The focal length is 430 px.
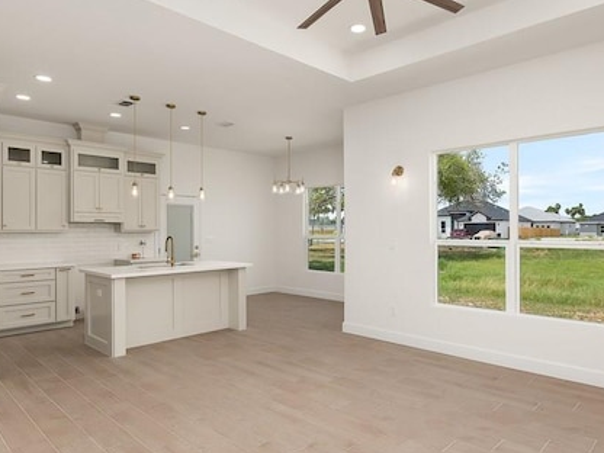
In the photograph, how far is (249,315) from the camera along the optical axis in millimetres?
6924

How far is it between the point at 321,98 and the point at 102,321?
3641mm

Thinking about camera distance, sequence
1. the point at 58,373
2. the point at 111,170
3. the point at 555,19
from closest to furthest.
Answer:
the point at 555,19 → the point at 58,373 → the point at 111,170

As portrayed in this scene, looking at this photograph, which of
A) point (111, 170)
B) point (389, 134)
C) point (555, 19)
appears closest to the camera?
point (555, 19)

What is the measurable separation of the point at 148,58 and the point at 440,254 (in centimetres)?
362

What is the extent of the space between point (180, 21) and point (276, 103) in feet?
7.50

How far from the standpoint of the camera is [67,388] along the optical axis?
3843mm

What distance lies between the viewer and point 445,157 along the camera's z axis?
488cm

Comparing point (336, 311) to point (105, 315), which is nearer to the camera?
point (105, 315)

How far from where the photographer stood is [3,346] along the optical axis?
5.31 metres

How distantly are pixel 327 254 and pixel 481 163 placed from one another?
14.5 feet

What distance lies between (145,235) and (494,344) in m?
5.87

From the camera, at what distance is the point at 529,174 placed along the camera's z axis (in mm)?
4235

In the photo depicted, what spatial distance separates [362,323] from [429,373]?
5.08ft

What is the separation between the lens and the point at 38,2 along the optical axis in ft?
10.7

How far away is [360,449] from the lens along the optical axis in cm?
266

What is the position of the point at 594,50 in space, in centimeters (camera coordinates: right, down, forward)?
(255, -153, 365)

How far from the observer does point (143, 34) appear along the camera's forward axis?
3720 mm

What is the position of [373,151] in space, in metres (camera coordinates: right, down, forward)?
(0.91, -0.93, 5.39)

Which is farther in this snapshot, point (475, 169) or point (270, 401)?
point (475, 169)

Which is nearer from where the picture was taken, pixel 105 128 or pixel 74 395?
pixel 74 395

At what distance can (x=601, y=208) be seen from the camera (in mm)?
3699

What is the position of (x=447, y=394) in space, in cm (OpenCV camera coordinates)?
(121, 139, 350)
